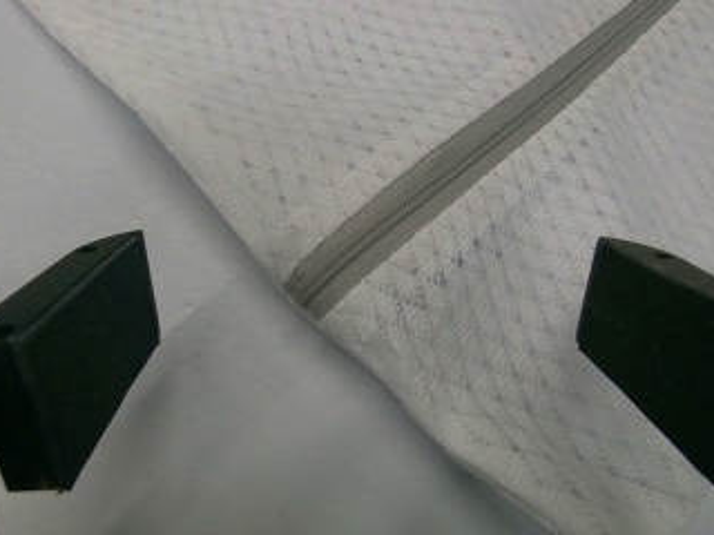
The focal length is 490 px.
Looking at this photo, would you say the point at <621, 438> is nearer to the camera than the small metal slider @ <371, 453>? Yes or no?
not in view
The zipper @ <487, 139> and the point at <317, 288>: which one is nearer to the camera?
point at <317, 288>
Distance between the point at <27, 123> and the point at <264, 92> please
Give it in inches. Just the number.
2.6
